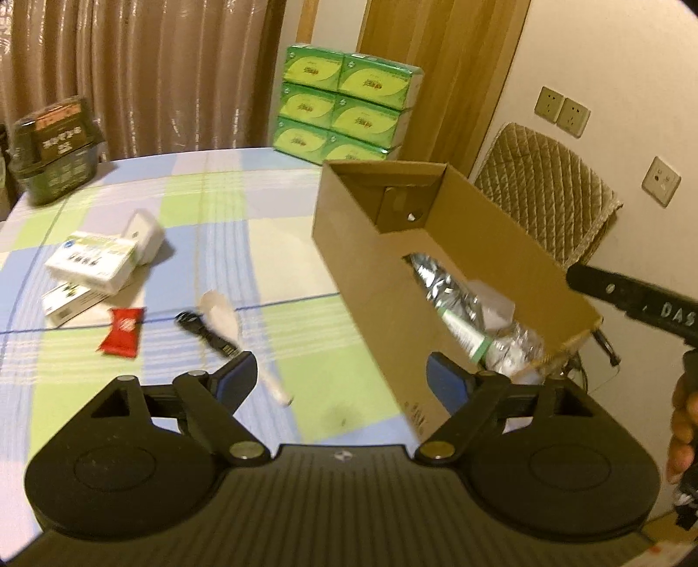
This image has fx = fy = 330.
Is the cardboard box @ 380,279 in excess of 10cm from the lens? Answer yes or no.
yes
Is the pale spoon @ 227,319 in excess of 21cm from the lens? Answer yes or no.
yes
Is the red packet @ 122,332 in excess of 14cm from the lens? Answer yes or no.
yes
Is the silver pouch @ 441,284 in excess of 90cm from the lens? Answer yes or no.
no
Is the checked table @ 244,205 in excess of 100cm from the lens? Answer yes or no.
no
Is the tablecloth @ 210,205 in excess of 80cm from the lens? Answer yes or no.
no
